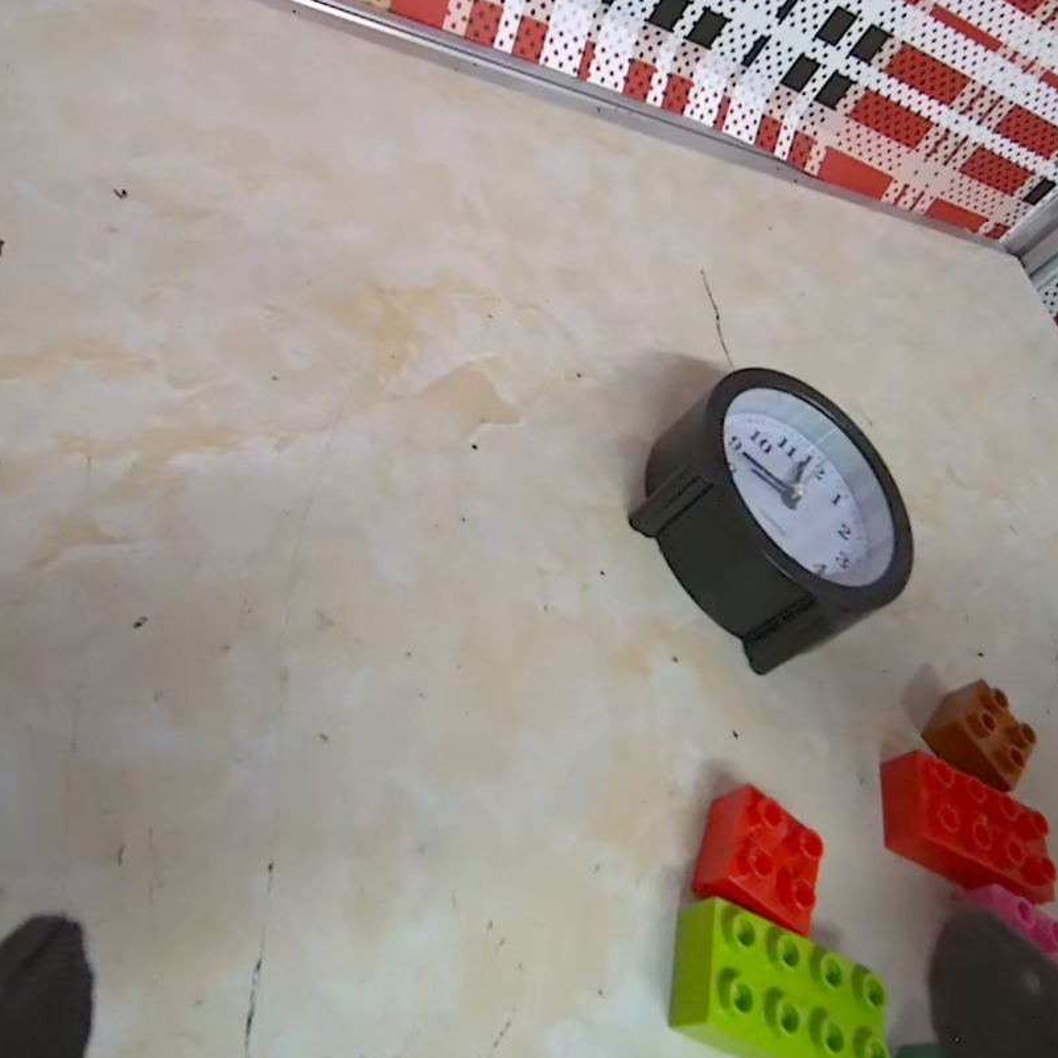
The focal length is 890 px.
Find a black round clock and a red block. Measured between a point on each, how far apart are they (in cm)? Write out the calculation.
Black round clock: pixel (769, 511), depth ≈ 35.5 cm
Red block: pixel (760, 857), depth ≈ 27.8 cm
Difference in the image plane ≈ 10.0 cm
Depth difference = 35.5 - 27.8 = 7.7 cm
Total distance = √(difference in the image plane² + depth difference²) = √(10.0² + 7.7²) = 12.6 cm
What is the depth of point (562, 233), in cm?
43.1
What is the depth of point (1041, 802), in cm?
38.2
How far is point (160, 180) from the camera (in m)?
0.33
